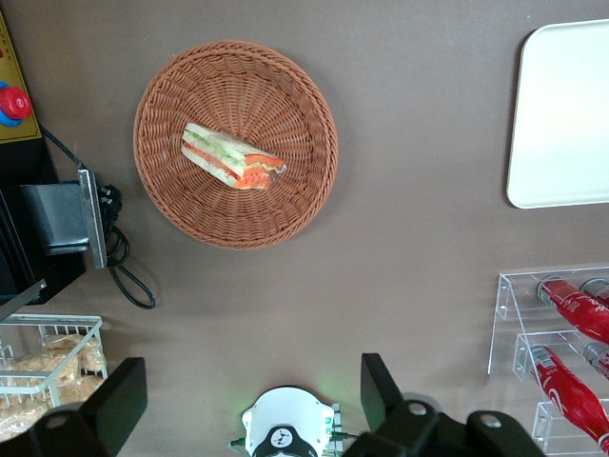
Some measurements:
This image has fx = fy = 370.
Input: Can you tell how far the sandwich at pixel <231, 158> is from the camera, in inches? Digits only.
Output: 18.5
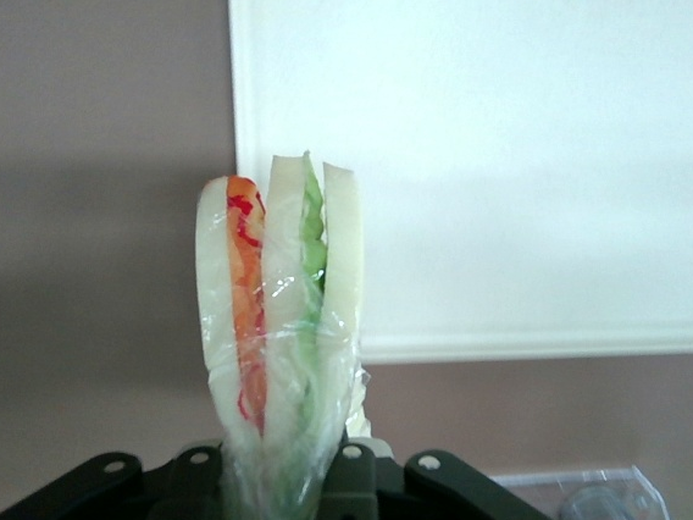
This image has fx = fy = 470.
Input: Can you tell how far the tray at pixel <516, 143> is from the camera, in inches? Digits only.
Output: 11.5
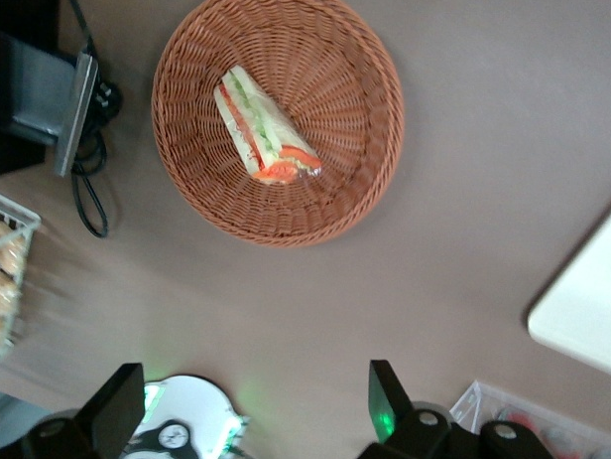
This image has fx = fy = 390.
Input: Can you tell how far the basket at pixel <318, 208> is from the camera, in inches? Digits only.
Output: 20.0
